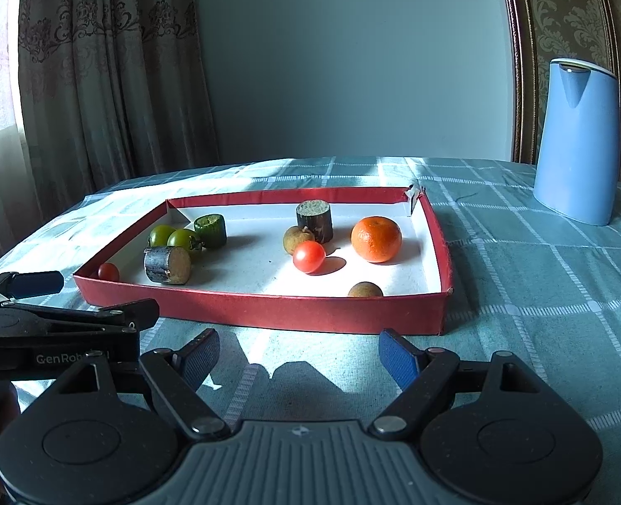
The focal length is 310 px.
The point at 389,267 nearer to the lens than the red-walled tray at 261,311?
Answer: no
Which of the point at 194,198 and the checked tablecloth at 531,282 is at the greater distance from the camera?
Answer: the point at 194,198
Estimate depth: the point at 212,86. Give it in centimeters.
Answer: about 119.4 cm
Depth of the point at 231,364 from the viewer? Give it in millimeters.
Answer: about 183 mm
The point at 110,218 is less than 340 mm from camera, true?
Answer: no
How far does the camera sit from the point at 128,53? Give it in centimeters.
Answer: about 78.7 cm
